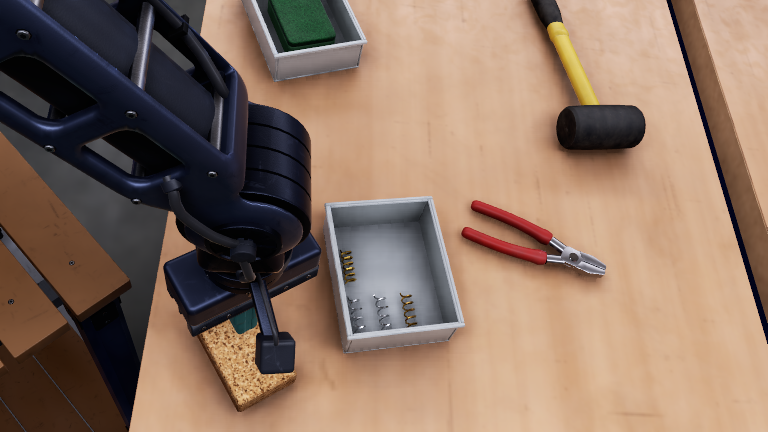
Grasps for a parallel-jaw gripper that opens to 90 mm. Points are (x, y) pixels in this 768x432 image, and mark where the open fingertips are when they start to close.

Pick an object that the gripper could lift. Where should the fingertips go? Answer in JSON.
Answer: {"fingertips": [[526, 271], [539, 224]]}

